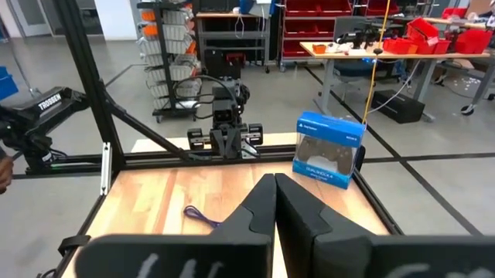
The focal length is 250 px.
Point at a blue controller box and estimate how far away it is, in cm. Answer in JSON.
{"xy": [330, 135], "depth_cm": 64.2}
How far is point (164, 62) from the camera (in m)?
2.457
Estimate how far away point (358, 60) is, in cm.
283.2
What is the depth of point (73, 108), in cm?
85.1
